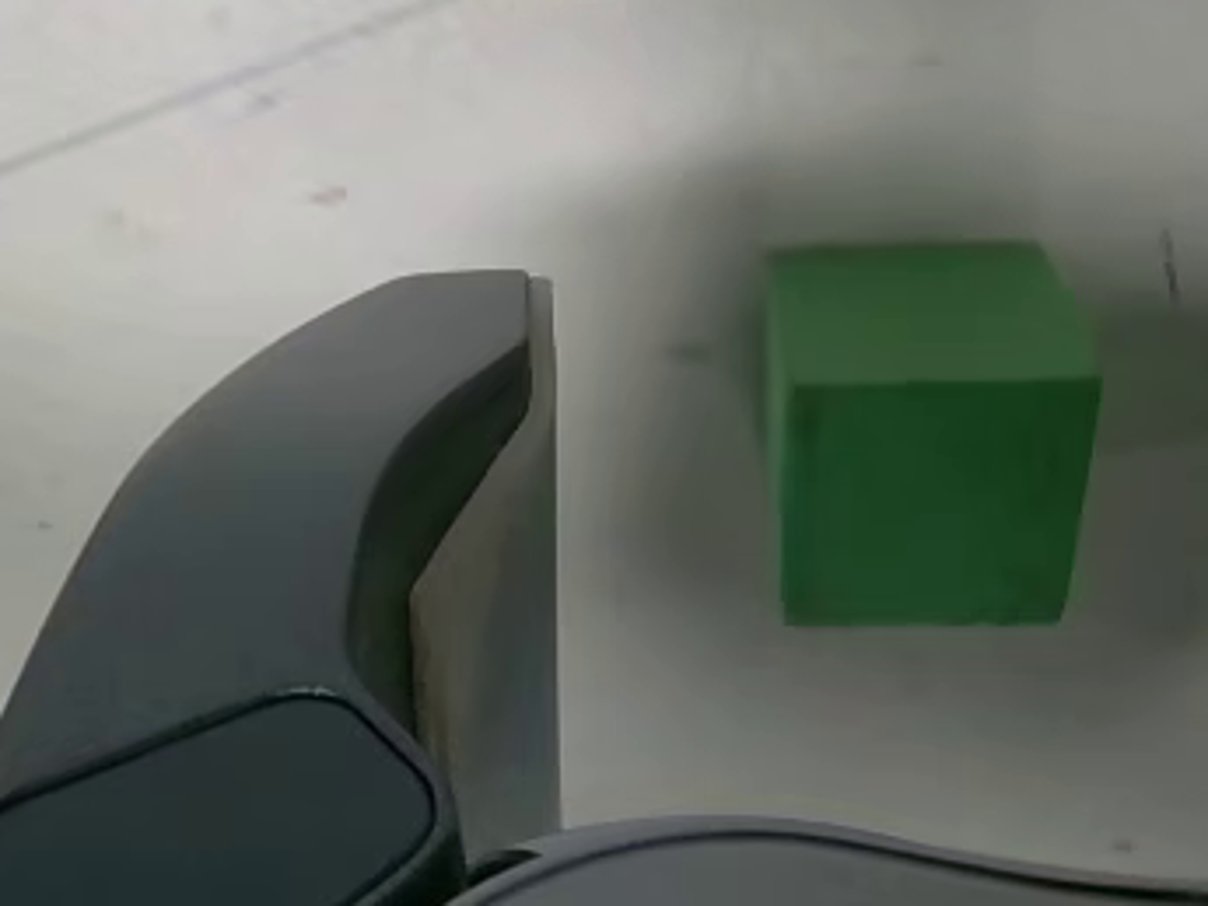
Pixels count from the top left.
Operator: Is it false that the green cube located at (x=929, y=369) sits left of the photo's centre?
Robot: yes
Operator: If I push the green cube located at (x=929, y=369) from its right side, will it move toward the centre or away from the centre of the photo?
Robot: toward the centre
